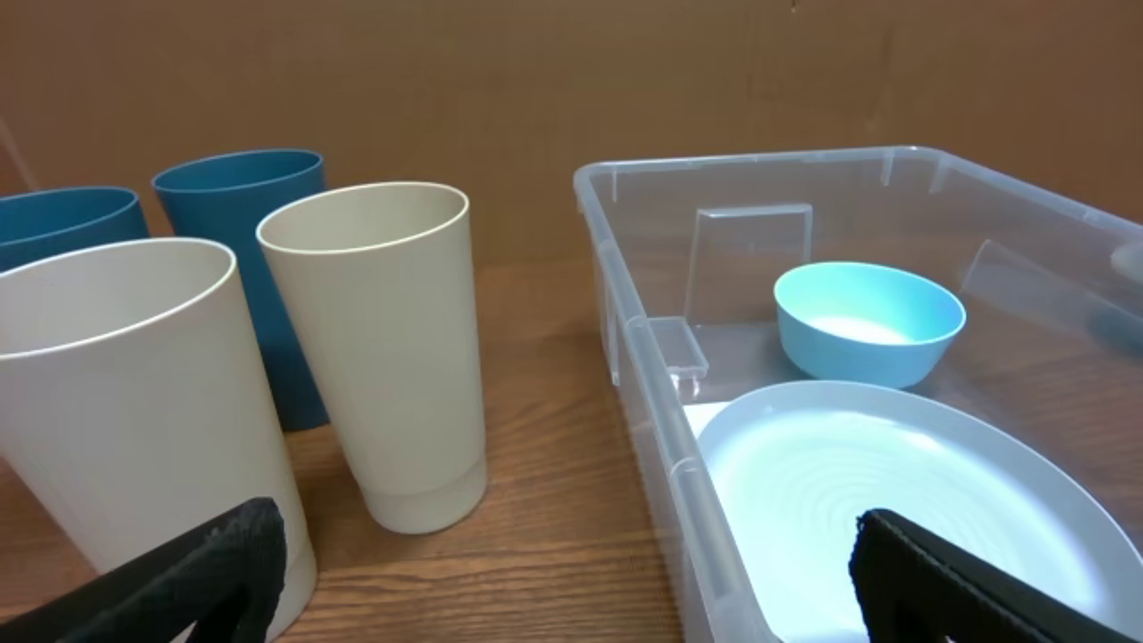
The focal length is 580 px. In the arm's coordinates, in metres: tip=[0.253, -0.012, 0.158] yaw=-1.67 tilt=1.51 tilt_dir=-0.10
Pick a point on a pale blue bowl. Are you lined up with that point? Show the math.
Pale blue bowl: pixel (870, 322)
Going straight down, the gripper lands: below the image
Error right in the image ≈ 0.222 m
Error up in the image ≈ 0.318 m
Image right, in the arm's axes = (cos(yaw), sin(yaw)) = (cos(-1.67), sin(-1.67)) = (-0.099, -0.995)
Image up, in the arm's axes = (-sin(yaw), cos(yaw)) = (0.995, -0.099)
Move = error right × image right + error up × image up = 0.222 × (-0.099, -0.995) + 0.318 × (0.995, -0.099) = (0.294, -0.252) m
New position = tip + move = (0.253, -0.012) + (0.294, -0.252) = (0.547, -0.264) m
Length of the move = √(0.294² + (-0.252)²) = 0.387 m
Lined up (within 0.02 m)? 0.387 ≥ 0.02, so no
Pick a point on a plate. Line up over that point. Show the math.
Plate: pixel (824, 449)
Going straight down, the gripper lands: below the image
Error right in the image ≈ 0.138 m
Error up in the image ≈ 0.183 m
Image right, in the arm's axes = (cos(yaw), sin(yaw)) = (cos(-1.67), sin(-1.67)) = (-0.099, -0.995)
Image up, in the arm's axes = (-sin(yaw), cos(yaw)) = (0.995, -0.099)
Move = error right × image right + error up × image up = 0.138 × (-0.099, -0.995) + 0.183 × (0.995, -0.099) = (0.168, -0.155) m
New position = tip + move = (0.253, -0.012) + (0.168, -0.155) = (0.421, -0.167) m
Length of the move = √(0.168² + (-0.155)²) = 0.229 m
Lined up to begin with (within 0.02 m)? 0.229 ≥ 0.02, so no
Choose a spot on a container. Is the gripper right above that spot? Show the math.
Container: pixel (704, 224)
Going straight down, the gripper lands: below the image
Error right in the image ≈ 0.098 m
Error up in the image ≈ 0.359 m
Image right, in the arm's axes = (cos(yaw), sin(yaw)) = (cos(-1.67), sin(-1.67)) = (-0.099, -0.995)
Image up, in the arm's axes = (-sin(yaw), cos(yaw)) = (0.995, -0.099)
Move = error right × image right + error up × image up = 0.098 × (-0.099, -0.995) + 0.359 × (0.995, -0.099) = (0.348, -0.133) m
New position = tip + move = (0.253, -0.012) + (0.348, -0.133) = (0.601, -0.145) m
Length of the move = √(0.348² + (-0.133)²) = 0.373 m
Lined up (within 0.02 m)? 0.373 ≥ 0.02, so no
